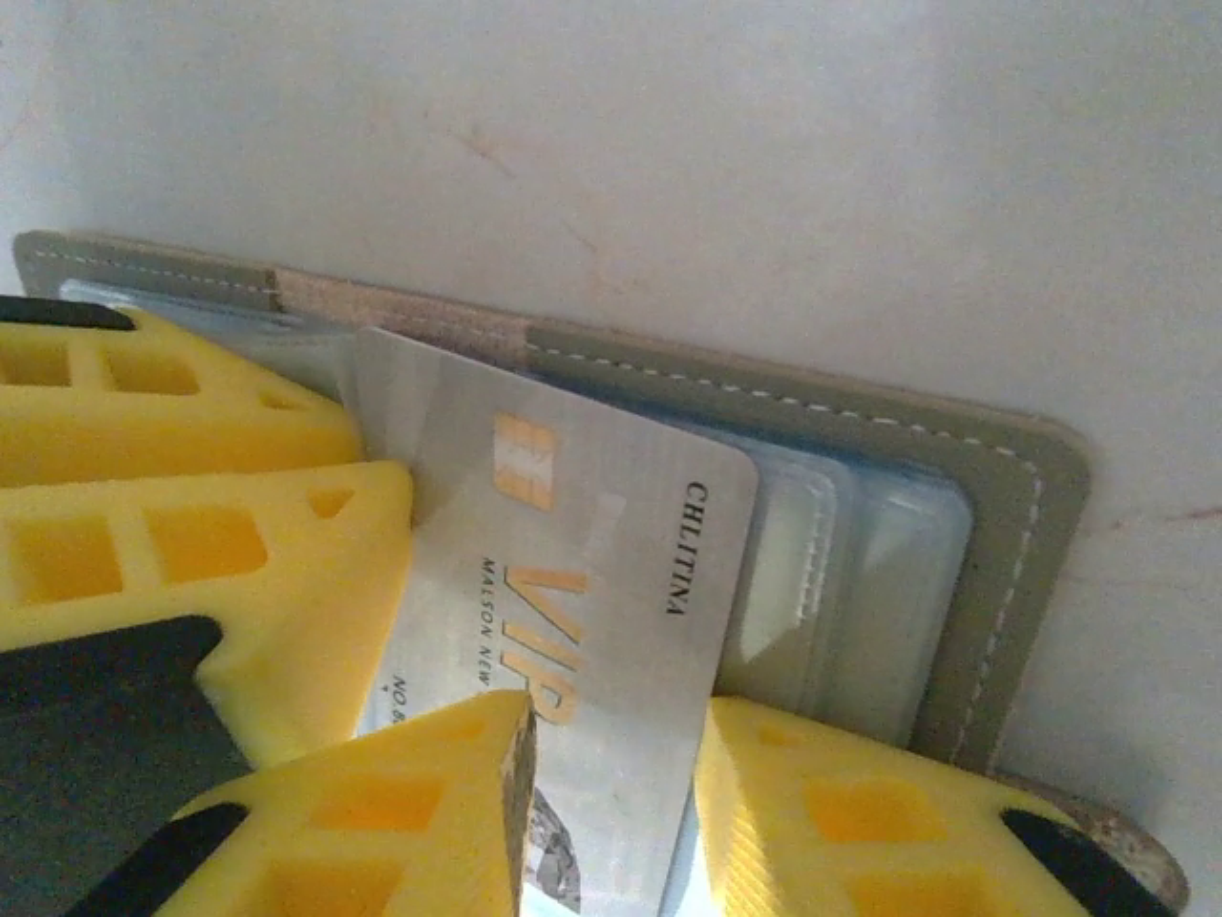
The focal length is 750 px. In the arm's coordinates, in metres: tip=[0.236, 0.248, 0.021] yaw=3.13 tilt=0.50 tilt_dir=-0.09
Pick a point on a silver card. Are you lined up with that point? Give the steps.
Silver card: pixel (575, 575)
Spot straight below the gripper: (636, 702)
Offset right in the image: about -0.009 m
Offset up in the image: about 0.016 m
Image right, in the arm's axes = (cos(yaw), sin(yaw)) = (cos(3.13), sin(3.13)) = (-1.000, 0.012)
Image up, in the arm's axes = (-sin(yaw), cos(yaw)) = (-0.012, -1.000)
Move = offset right * image right + offset up * image up = -0.009 * (-1.000, 0.012) + 0.016 * (-0.012, -1.000) = (0.009, -0.016) m
Target = tip + move = (0.236, 0.248) + (0.009, -0.016) = (0.245, 0.232) m
Distance to move = sqrt(0.009^2 + (-0.016)^2) = 0.018 m
Lined up (within 0.02 m)? 0.018 < 0.02, so yes
